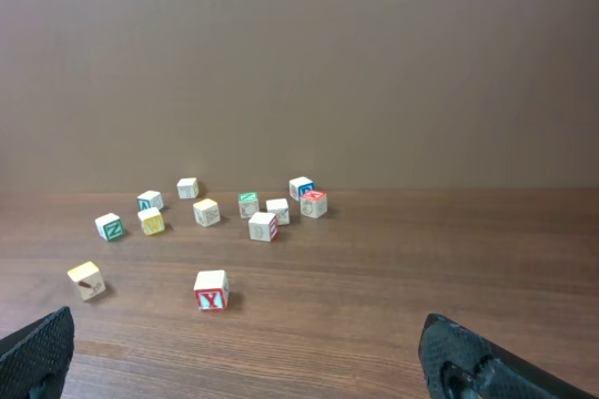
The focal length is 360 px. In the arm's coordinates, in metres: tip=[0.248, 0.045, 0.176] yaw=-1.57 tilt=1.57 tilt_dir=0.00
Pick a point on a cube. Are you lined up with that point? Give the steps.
Cube: at (212, 283)
Where the gripper would land, going straight down: below the picture
Offset right in the picture: about -0.058 m
Offset up in the picture: about 0.237 m
Picture right, in the arm's axes = (cos(yaw), sin(yaw)) = (cos(-1.57), sin(-1.57)) = (0.001, -1.000)
Picture up, in the arm's axes = (-sin(yaw), cos(yaw)) = (1.000, 0.001)
Move = offset right * picture right + offset up * picture up = -0.058 * (0.001, -1.000) + 0.237 * (1.000, 0.001) = (0.237, 0.058) m
New position = tip + move = (0.248, 0.045) + (0.237, 0.058) = (0.485, 0.103) m
Distance to move = sqrt(0.237^2 + 0.058^2) = 0.244 m
Lined up (within 0.02 m)? 0.244 >= 0.02, so no
